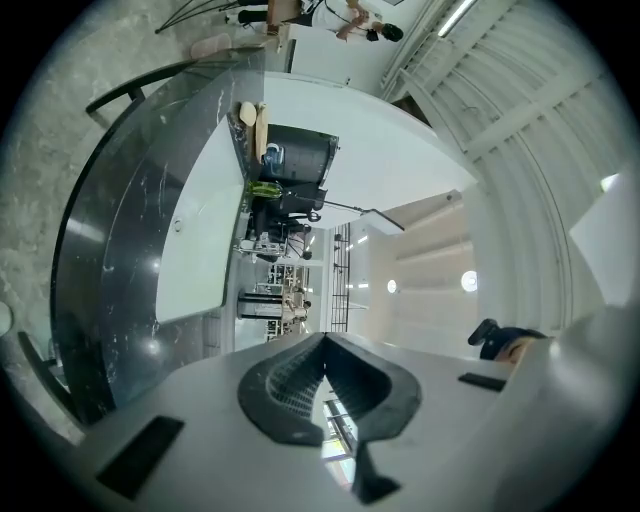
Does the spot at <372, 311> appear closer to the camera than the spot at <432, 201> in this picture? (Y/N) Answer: N
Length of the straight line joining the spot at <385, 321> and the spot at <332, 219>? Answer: approx. 5.35 m
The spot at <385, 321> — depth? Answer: approx. 6.32 m
